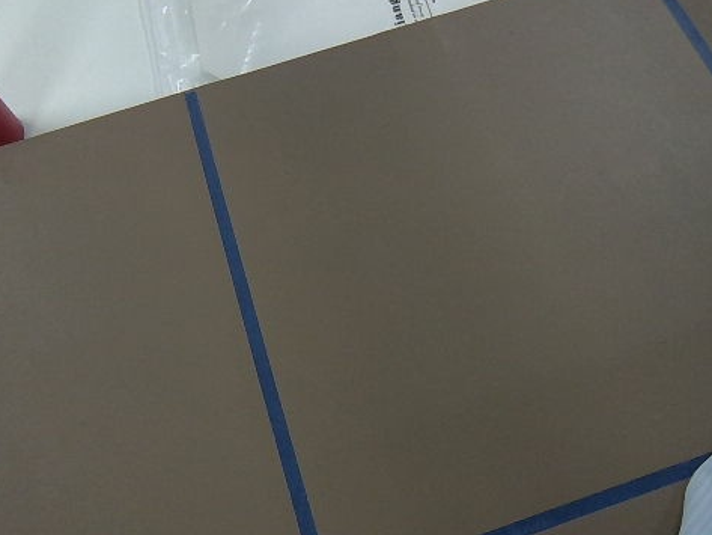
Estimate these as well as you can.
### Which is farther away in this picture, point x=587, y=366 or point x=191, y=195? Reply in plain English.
Seen from the camera, of point x=587, y=366 and point x=191, y=195 the further one is point x=191, y=195.

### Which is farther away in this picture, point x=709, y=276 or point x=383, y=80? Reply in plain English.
Seen from the camera, of point x=709, y=276 and point x=383, y=80 the further one is point x=383, y=80.

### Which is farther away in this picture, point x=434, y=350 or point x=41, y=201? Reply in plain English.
Seen from the camera, of point x=434, y=350 and point x=41, y=201 the further one is point x=41, y=201.

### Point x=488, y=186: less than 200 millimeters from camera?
nope

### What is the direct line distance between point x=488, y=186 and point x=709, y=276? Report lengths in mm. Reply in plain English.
Taking depth into account, point x=488, y=186 and point x=709, y=276 are 166 millimeters apart.

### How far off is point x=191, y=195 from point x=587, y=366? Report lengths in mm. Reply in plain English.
As the crow flies, point x=587, y=366 to point x=191, y=195 is 313 millimeters.

